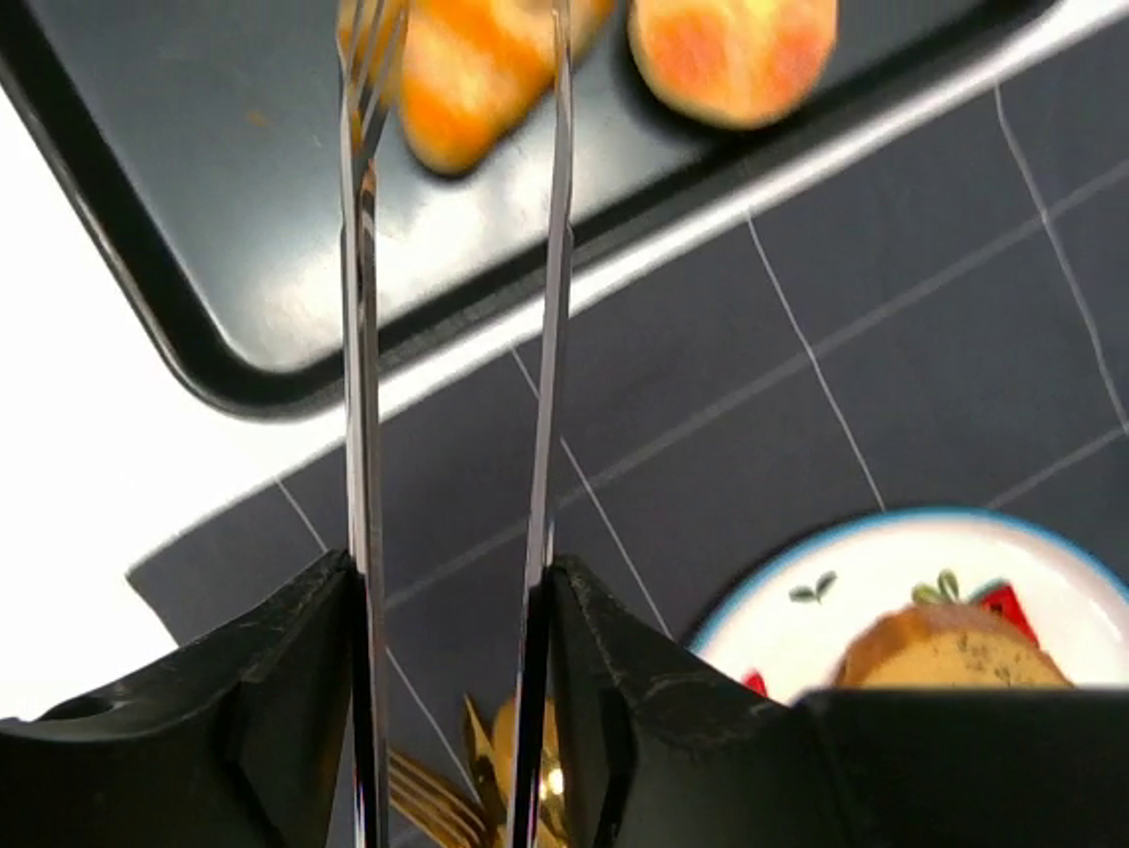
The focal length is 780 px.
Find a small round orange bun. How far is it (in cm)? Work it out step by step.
Pixel: (733, 44)
Edge pixels: (636, 65), (826, 65)
Apparent span = 826 - 636 = 190 px
Actual span ≈ 6.0 cm
Depth = focal length * actual span / apparent span = 780 * 6.0 / 190 = 24.6 cm
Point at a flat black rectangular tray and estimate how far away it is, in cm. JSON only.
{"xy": [159, 179], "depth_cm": 27.3}
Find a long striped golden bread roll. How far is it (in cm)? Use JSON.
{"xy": [480, 80], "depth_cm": 24.0}
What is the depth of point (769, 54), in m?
0.240
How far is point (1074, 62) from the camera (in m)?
0.274
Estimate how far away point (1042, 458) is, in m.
0.297
